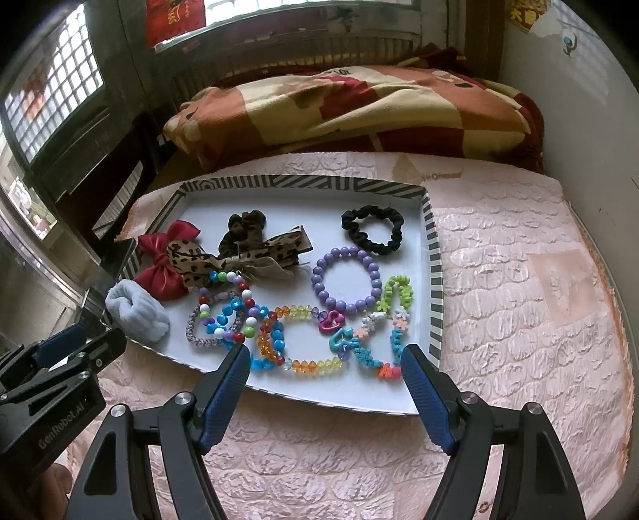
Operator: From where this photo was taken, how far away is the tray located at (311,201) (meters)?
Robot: ~0.279 m
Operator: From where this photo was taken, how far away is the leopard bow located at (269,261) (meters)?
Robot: ~0.207 m
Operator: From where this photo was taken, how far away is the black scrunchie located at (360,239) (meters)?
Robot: ~0.236 m
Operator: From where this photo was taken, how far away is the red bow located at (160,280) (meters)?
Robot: ~0.228 m
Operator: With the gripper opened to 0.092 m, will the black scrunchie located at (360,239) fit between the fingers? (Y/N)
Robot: Y
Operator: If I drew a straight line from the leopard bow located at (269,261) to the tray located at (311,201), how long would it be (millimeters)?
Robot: ~110 mm
